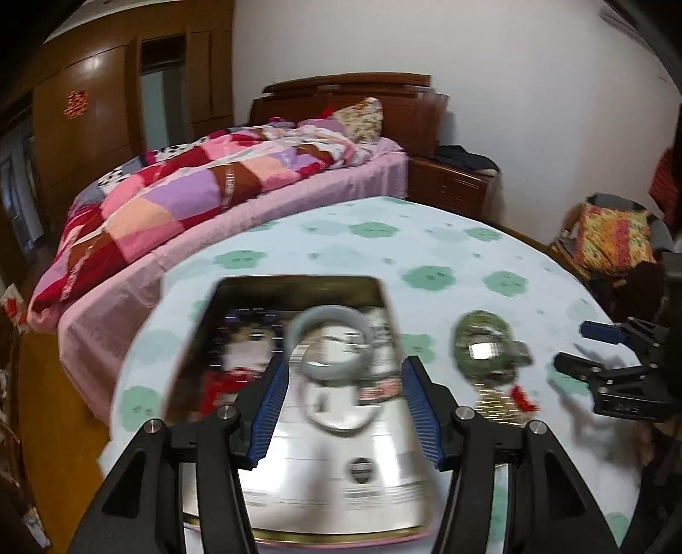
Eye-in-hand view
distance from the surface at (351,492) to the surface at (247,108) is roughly 3.56 m
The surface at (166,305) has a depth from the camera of 0.24 m.
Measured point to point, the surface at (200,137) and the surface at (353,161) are 2.43 m apart.
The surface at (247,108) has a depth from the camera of 2.48 m.
